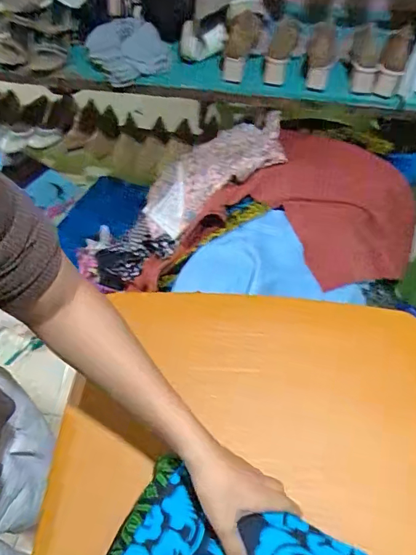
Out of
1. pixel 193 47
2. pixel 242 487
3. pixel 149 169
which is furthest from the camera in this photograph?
pixel 149 169

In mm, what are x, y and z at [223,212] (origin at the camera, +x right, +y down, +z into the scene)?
(33, -137, 934)

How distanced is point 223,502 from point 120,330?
0.183 m

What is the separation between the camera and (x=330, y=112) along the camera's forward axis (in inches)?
44.44

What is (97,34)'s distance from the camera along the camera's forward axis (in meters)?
1.125

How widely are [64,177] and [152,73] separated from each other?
72.2 centimetres

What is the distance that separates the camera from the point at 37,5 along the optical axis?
3.732 ft

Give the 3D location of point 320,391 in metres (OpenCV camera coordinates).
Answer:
(0.146, 0.149, 0.576)

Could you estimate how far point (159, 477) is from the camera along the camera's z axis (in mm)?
453

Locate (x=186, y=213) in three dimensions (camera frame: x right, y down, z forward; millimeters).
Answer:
(-52, -159, 1091)

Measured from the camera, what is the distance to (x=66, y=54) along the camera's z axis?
107.4 centimetres

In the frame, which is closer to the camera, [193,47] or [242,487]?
[242,487]

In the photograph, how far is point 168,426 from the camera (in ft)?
1.327

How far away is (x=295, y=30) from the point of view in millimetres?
1095

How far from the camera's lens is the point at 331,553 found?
425 millimetres

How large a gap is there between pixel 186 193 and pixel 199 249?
29.9 cm

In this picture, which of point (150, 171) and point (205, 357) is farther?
point (150, 171)

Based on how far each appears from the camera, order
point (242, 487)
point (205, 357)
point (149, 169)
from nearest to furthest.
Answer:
1. point (242, 487)
2. point (205, 357)
3. point (149, 169)

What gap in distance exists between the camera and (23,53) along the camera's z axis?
42.39 inches

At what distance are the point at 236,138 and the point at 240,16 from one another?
29.0 centimetres

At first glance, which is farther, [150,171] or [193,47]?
[150,171]

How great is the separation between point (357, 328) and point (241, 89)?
733 millimetres

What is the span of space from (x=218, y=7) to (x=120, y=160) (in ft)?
2.052
